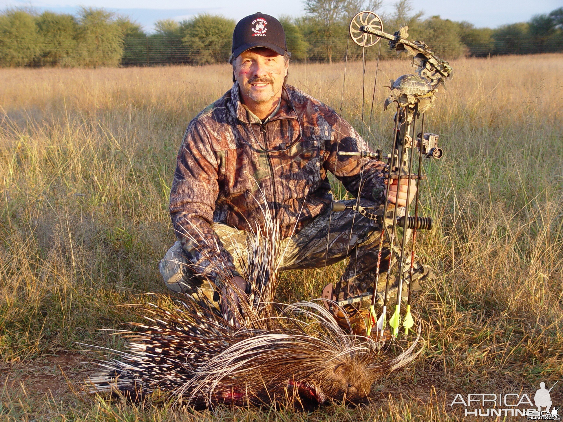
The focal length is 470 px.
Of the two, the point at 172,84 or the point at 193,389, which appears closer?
the point at 193,389

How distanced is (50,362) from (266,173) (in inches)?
71.9

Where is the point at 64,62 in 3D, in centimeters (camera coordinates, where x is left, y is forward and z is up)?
(773, 1678, 532)

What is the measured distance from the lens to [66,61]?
16.8 meters

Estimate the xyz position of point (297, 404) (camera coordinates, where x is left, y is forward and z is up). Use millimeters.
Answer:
(-83, 2379, -982)

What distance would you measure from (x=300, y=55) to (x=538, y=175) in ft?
35.6

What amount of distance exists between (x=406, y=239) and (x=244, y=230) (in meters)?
1.11

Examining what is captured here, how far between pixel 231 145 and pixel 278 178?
1.30ft

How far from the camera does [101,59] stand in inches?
712

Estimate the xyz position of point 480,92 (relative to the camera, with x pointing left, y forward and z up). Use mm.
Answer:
(-2901, 6852, 1729)

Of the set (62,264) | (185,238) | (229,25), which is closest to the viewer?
(185,238)

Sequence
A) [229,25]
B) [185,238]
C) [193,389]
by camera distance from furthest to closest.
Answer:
1. [229,25]
2. [185,238]
3. [193,389]

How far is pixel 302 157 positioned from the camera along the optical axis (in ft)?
10.7

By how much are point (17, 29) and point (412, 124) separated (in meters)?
22.8

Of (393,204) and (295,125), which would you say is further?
(295,125)

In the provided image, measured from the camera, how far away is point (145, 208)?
438cm

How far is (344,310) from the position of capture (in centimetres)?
275

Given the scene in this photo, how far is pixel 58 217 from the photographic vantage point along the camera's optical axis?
12.8 ft

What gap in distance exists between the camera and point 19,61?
1780cm

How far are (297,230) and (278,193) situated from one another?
0.31 m

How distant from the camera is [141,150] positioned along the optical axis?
5.64 metres

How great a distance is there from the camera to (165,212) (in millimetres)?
4254

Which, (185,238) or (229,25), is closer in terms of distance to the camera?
(185,238)
